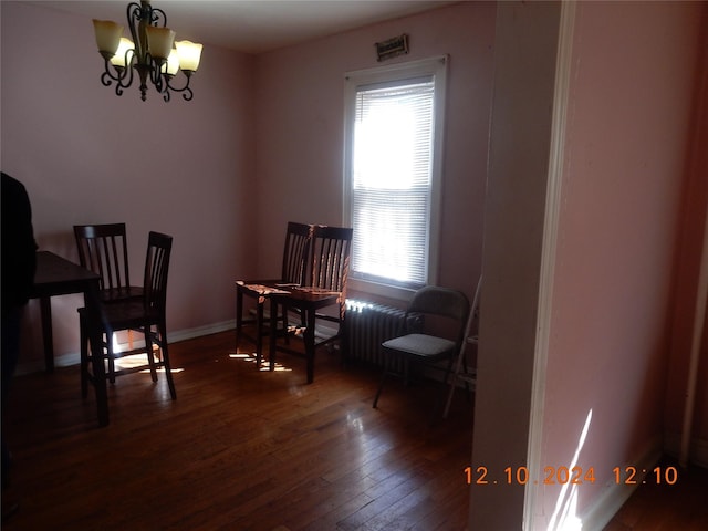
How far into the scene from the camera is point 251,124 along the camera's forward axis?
15.1 ft

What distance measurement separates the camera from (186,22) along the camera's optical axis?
3619mm

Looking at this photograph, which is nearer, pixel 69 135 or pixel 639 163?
pixel 639 163

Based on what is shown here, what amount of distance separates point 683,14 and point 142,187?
11.7ft

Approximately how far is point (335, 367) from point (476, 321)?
1.14 meters

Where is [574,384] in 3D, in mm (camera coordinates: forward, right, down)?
(1736, 759, 409)

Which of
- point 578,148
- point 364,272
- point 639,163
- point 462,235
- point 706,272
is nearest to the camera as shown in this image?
point 578,148

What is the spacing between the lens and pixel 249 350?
4121 mm

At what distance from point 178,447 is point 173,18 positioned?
2.84 m

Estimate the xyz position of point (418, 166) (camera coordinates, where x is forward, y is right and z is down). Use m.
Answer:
(3.45, 0.44, -0.68)

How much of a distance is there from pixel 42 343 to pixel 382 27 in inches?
130

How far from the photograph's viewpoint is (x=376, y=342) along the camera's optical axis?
11.8 feet

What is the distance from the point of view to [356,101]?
12.5ft

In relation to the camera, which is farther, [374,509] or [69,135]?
[69,135]

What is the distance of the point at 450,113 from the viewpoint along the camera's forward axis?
323 centimetres

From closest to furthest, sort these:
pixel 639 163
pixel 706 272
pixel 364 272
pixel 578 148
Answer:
pixel 578 148
pixel 639 163
pixel 706 272
pixel 364 272

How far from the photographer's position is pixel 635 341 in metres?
2.17

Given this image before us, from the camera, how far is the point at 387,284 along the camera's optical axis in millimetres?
3748

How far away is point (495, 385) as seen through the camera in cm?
155

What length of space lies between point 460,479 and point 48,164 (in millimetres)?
3293

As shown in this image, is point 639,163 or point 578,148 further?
point 639,163

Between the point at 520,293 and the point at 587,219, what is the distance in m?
0.40

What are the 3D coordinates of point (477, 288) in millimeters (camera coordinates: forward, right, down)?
(3104, 758, 139)
